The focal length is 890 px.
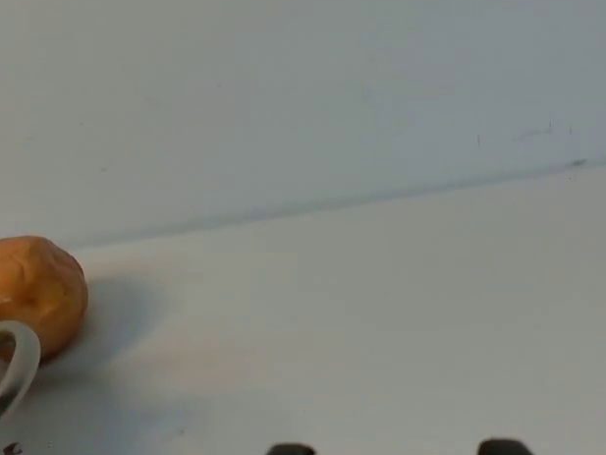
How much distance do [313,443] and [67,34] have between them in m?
0.296

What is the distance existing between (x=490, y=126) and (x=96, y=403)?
0.301 meters

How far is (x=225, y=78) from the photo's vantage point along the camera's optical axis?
22.03 inches

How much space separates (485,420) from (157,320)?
0.671ft

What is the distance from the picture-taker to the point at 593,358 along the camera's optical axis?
409 millimetres

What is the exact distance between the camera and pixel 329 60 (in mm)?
555

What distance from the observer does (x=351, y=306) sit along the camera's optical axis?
486mm

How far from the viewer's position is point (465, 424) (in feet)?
1.260

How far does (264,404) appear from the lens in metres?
0.422

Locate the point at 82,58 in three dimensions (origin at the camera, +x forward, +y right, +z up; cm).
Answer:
(55.2, -13.1, 10.1)

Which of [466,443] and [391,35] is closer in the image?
[466,443]

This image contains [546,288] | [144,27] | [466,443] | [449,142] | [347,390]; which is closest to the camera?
[466,443]

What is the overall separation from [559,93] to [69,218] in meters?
0.329

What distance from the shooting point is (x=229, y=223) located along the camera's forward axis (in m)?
0.599

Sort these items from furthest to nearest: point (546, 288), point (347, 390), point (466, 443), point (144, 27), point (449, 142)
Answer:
1. point (449, 142)
2. point (144, 27)
3. point (546, 288)
4. point (347, 390)
5. point (466, 443)

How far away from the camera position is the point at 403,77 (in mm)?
561

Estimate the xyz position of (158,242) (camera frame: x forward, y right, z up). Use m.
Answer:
(0.592, -0.094, -0.010)

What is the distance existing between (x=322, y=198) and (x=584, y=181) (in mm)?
172

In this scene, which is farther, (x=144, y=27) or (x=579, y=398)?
(x=144, y=27)

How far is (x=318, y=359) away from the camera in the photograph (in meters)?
0.446

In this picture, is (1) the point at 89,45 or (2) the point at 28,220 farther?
(2) the point at 28,220

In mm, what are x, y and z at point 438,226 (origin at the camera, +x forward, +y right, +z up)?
(547, 84, 1)

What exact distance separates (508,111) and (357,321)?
192 mm
